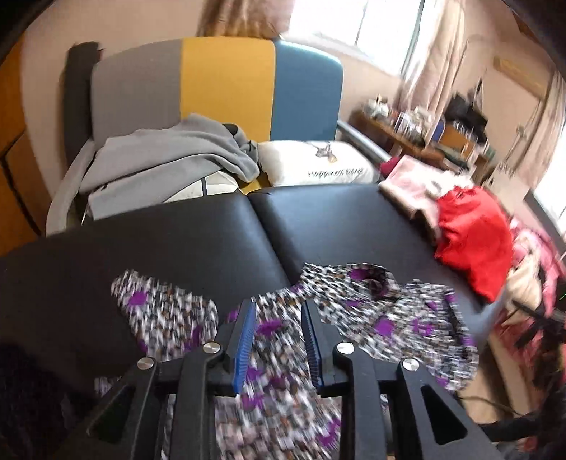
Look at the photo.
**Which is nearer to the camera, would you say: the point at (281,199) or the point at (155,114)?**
The point at (281,199)

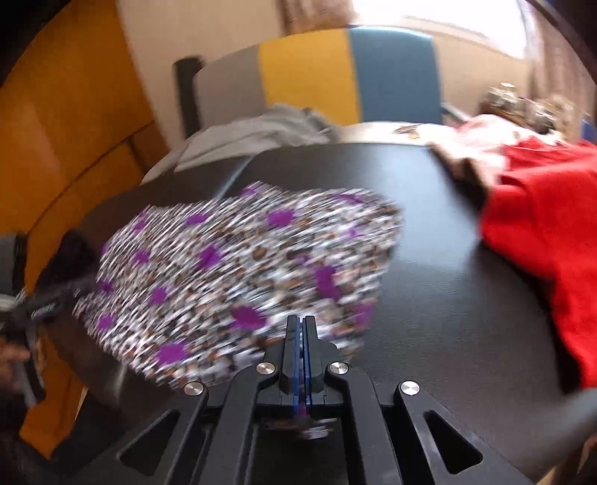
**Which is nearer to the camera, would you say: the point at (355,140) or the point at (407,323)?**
The point at (407,323)

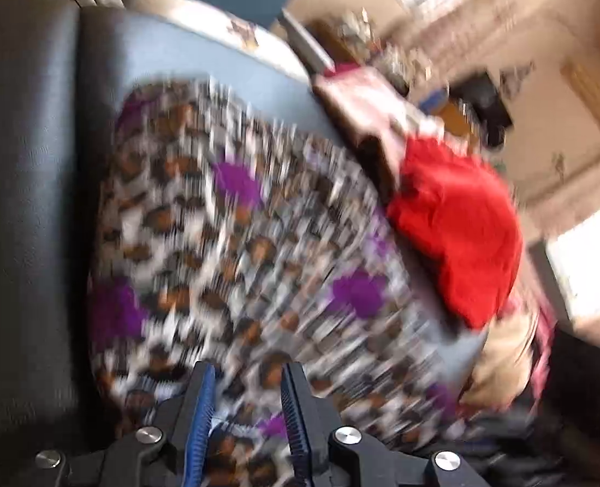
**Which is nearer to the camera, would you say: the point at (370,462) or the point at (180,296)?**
The point at (370,462)

